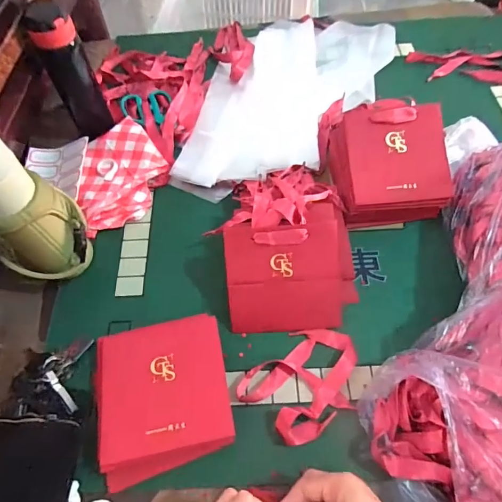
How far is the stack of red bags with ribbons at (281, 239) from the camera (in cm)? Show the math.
Edge pixels: (295, 165), (295, 332)
Real size ≈ 22.4 cm
Apparent size = 332 - 165 = 167 px
Focal length ≈ 400 px
Distance from the camera = focal length * real size / apparent size = 400 * 22.4 / 167 = 53.7 cm
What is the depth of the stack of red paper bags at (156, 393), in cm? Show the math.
Edge pixels: (212, 316), (109, 492)
Real size ≈ 23.4 cm
Apparent size = sqrt((212 - 109)^2 + (492 - 316)^2) = 204 px
Distance from the camera = focal length * real size / apparent size = 400 * 23.4 / 204 = 45.9 cm
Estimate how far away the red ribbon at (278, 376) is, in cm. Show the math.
Edge pixels: (275, 423), (356, 352)
Real size ≈ 13.0 cm
Apparent size = sqrt((356 - 275)^2 + (423 - 352)^2) = 108 px
Distance from the camera = focal length * real size / apparent size = 400 * 13.0 / 108 = 48.1 cm
